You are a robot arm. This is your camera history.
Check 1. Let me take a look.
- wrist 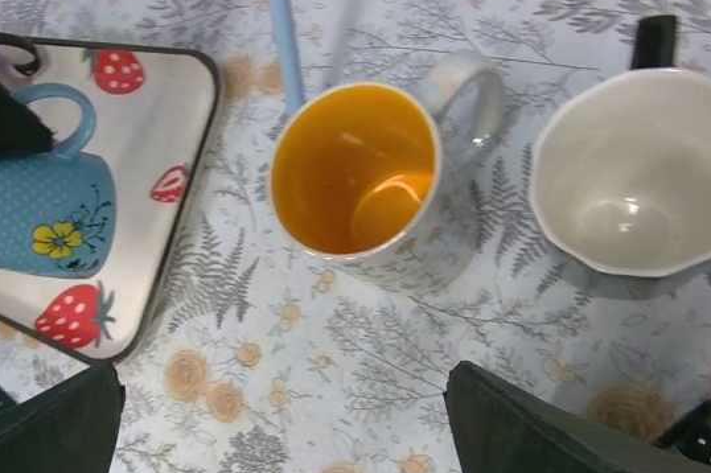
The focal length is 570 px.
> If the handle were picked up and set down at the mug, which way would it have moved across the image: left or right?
right
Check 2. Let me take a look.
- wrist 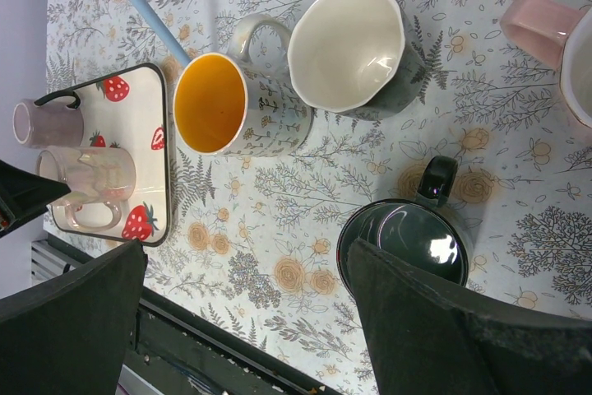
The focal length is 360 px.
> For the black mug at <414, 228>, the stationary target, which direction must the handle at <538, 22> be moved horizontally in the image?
left
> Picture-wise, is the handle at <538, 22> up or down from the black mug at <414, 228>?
up
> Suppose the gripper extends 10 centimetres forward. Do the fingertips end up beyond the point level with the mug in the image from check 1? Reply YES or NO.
NO
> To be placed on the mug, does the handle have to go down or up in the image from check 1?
down
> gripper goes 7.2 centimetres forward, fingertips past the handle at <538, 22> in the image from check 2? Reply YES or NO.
NO
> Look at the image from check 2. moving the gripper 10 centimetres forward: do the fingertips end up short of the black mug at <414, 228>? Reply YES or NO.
NO
